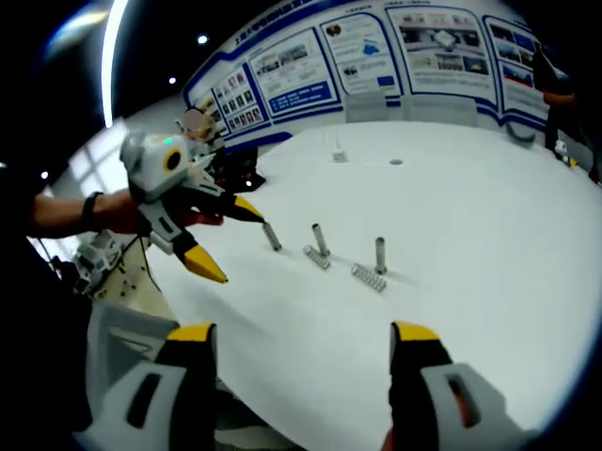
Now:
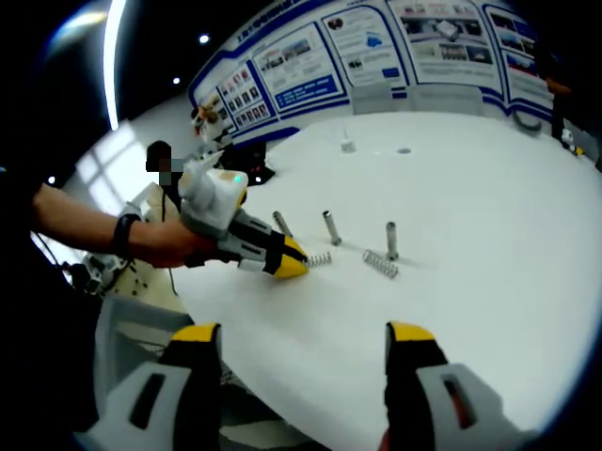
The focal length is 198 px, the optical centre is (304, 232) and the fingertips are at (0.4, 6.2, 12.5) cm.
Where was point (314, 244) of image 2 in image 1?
[303, 256]
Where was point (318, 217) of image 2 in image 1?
[307, 229]
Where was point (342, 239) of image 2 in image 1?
[331, 251]
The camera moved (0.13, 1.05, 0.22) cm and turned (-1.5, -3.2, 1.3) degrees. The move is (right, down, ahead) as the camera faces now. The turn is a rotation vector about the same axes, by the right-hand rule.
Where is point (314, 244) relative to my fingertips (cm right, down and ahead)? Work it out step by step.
Match in image 1: (303, 256)
Lens distortion: small
With the camera's turn undone = (303, 256) rotated by (1.5, 3.2, -1.3) degrees = (315, 251)
Shift in y = 251 - 244 = 7 px, too small to triangulate
Estimated depth ≈ 31.9 cm
Right of the camera = (x - centre x) * depth / focal length = (314 - 304) * 31.9 / 198 = 1.6 cm
Down from the camera = (y - centre y) * depth / focal length = (244 - 232) * 31.9 / 198 = 1.9 cm
Offset = (right, down, depth) - fingertips = (1.6, 1.9, 31.9) - (0.4, 6.2, 12.5) = (1.2, -4.3, 19.4) cm
If I closed now, would that point be between the fingertips? no
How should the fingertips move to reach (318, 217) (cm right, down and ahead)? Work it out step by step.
Match in image 1: (307, 229)
Lens distortion: small
With the camera's turn undone = (307, 229) rotated by (1.5, 3.2, -1.3) degrees = (318, 224)
Shift in y = 224 - 217 = 7 px, too small to triangulate
Estimated depth ≈ 37.2 cm
Right of the camera = (x - centre x) * depth / focal length = (318 - 304) * 37.2 / 198 = 2.6 cm
Down from the camera = (y - centre y) * depth / focal length = (217 - 232) * 37.2 / 198 = -2.8 cm
Offset = (right, down, depth) - fingertips = (2.6, -2.8, 37.2) - (0.4, 6.2, 12.5) = (2.2, -9.0, 24.7) cm
If I closed now, would that point be between the fingertips? no
